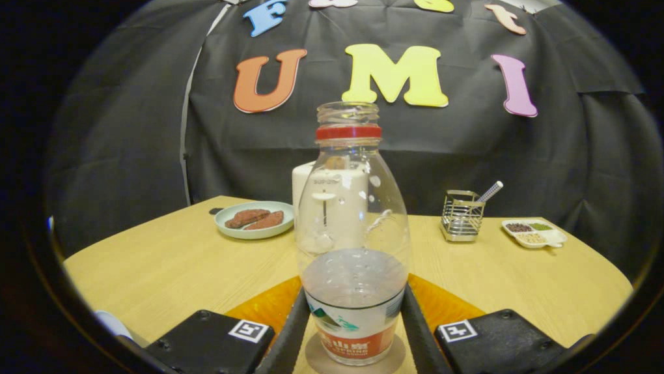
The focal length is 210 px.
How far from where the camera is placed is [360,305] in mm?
89

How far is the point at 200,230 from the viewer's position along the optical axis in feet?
1.456

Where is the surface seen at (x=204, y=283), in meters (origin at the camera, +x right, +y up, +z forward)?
(-0.203, -0.166, 0.253)

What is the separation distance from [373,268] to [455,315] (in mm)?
53

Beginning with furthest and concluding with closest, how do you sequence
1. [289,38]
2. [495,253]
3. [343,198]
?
[289,38], [495,253], [343,198]

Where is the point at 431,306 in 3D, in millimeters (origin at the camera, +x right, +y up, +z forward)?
(50, -71, 85)

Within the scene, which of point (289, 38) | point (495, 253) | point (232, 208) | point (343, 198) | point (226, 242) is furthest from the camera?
point (289, 38)

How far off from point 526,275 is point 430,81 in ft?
2.155

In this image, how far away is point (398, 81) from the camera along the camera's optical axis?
0.580m

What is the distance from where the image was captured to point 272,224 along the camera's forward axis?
0.446 m

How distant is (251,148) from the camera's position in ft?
2.402

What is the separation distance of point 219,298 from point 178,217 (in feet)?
1.461

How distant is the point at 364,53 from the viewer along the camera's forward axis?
0.602 metres

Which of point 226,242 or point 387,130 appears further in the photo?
point 387,130

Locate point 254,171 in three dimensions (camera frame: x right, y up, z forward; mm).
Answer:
(-281, 67, 739)

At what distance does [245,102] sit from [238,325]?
864 mm

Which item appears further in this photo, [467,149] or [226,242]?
[467,149]

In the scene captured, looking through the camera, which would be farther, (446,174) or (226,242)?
(446,174)

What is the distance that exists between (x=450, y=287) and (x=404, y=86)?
63.5cm

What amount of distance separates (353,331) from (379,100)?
66.3cm

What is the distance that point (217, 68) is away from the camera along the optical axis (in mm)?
765

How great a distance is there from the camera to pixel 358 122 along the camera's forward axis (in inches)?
3.58

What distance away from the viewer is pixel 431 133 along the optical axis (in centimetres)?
56.4
